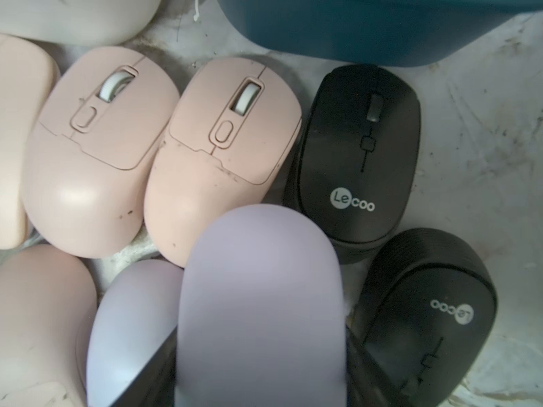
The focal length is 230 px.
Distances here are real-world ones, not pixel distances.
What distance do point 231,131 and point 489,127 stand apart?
148 mm

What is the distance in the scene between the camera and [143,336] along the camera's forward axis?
0.357 ft

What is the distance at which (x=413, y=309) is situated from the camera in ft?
0.372

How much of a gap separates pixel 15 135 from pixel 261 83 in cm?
12.7

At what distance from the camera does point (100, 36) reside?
0.365 feet

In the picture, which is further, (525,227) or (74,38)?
(525,227)

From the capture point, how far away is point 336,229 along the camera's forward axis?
0.357 ft

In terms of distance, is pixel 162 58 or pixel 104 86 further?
pixel 162 58

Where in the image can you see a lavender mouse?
(259,274)

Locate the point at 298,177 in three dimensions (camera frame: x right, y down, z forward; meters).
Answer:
(0.013, -0.012, 0.112)

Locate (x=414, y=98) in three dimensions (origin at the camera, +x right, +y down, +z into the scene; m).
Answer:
(0.072, -0.050, 0.118)

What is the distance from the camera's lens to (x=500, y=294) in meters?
0.143

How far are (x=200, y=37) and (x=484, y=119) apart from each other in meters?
0.170

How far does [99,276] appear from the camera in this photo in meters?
0.139

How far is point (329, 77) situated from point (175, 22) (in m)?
0.093

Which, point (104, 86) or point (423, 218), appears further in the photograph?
point (423, 218)

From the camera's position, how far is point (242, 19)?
0.352 feet

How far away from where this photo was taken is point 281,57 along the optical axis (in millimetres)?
132
